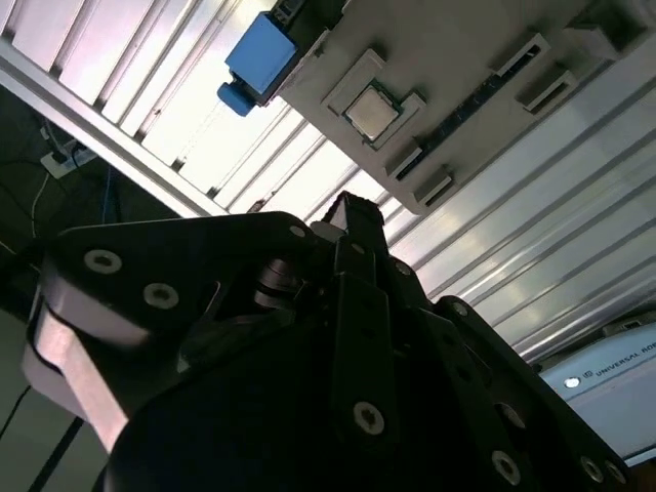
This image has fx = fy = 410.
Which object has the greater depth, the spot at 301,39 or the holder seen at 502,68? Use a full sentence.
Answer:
Of the spot at 301,39 and the holder seen at 502,68, the one farther from the camera is the holder seen at 502,68.
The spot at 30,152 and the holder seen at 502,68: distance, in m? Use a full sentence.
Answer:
The Euclidean distance from the spot at 30,152 to the holder seen at 502,68 measures 1.417 metres.
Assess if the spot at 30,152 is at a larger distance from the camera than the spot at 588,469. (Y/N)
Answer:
Y
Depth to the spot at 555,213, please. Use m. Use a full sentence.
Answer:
The camera depth at the spot at 555,213 is 0.377 metres.
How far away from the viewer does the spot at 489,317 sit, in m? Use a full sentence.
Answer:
The spot at 489,317 sits 0.444 metres from the camera.
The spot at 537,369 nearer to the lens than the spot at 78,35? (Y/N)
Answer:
N
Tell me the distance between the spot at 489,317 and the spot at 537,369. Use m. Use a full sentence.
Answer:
As the crow flies, the spot at 489,317 to the spot at 537,369 is 0.082 metres.
